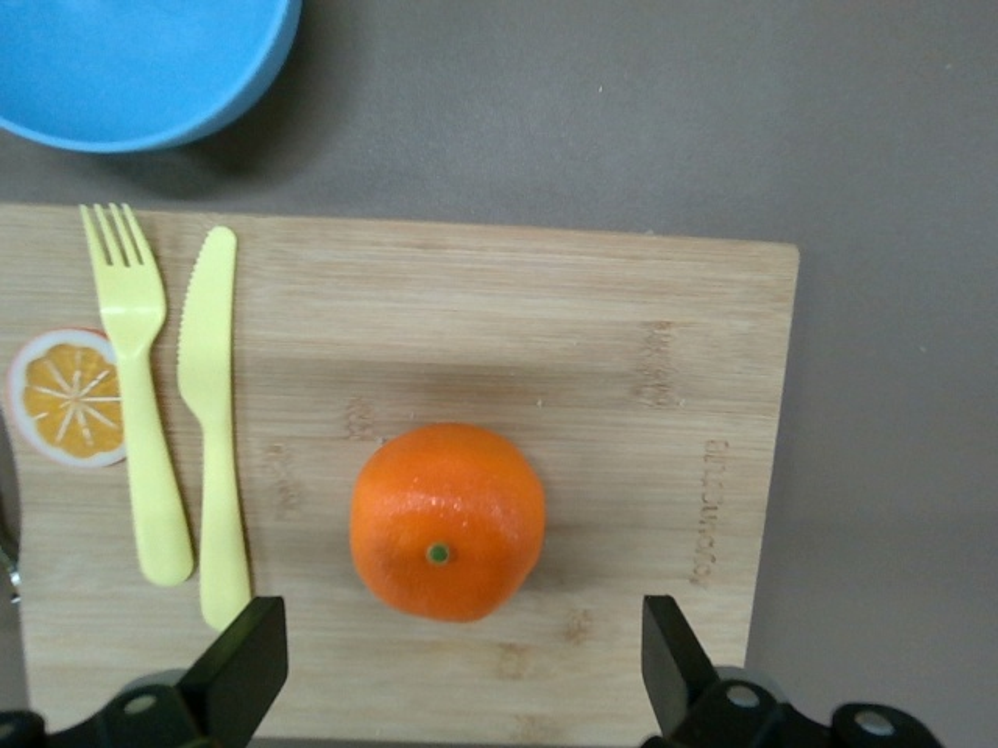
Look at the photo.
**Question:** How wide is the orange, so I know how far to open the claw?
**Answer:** 7.1 cm

